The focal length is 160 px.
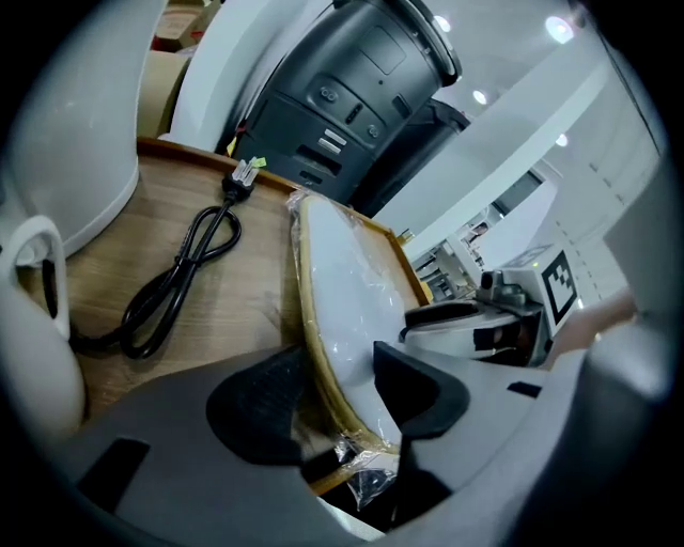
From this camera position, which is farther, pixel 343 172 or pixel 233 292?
pixel 343 172

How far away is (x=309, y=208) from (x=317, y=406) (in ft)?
0.57

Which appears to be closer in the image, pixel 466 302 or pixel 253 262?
pixel 253 262

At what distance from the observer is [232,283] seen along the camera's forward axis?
0.11 m

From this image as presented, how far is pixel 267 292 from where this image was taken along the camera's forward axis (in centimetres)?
12.3

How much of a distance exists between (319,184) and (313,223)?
2.018 feet

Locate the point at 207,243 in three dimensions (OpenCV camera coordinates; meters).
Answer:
(-0.095, -0.018, 0.096)

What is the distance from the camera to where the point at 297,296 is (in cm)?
13.8

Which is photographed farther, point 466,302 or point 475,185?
point 475,185

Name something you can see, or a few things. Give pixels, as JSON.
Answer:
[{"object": "slippers", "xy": [353, 287]}, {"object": "cable", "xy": [176, 283]}, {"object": "dark appliance", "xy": [353, 96]}]

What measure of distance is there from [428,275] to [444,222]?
679 mm

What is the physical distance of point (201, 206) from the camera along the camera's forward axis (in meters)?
0.11

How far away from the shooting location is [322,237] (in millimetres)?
140

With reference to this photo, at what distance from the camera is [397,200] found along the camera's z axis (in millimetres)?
686

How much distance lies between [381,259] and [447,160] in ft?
2.02

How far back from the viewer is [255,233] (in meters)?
0.14

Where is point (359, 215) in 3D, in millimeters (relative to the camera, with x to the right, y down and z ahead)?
(35, -96, 277)

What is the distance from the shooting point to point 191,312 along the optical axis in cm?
8.0
